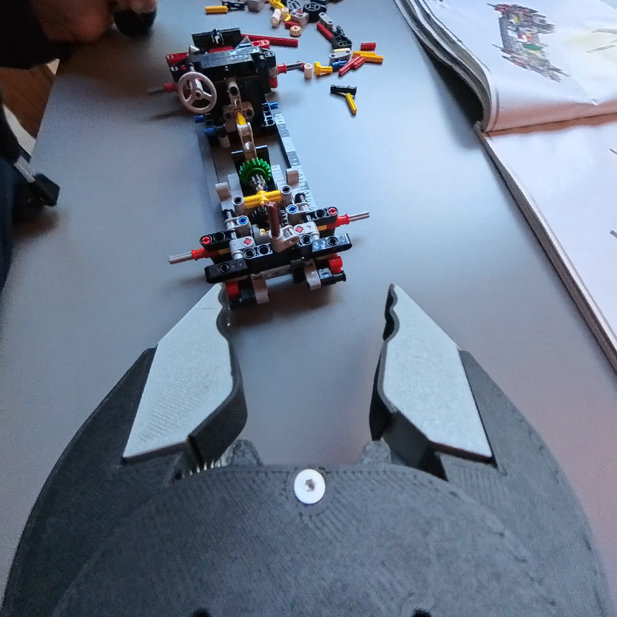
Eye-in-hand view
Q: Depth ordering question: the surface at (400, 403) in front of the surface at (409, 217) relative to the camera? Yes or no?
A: yes
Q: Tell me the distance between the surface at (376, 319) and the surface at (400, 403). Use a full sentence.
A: The Euclidean distance from the surface at (376, 319) to the surface at (400, 403) measures 10 centimeters.
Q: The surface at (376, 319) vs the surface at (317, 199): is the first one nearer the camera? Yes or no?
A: yes
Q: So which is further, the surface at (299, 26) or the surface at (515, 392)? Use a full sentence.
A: Between the surface at (299, 26) and the surface at (515, 392), the one lying at greater depth is the surface at (299, 26).
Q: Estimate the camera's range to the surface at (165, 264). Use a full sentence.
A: The surface at (165, 264) has a depth from the camera of 18 centimeters.
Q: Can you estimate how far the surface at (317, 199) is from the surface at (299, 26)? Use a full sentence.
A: The actual distance between the surface at (299, 26) and the surface at (317, 199) is close to 22 centimeters.
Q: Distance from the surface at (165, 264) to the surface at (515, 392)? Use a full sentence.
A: As the crow flies, the surface at (515, 392) to the surface at (165, 264) is 24 centimeters.
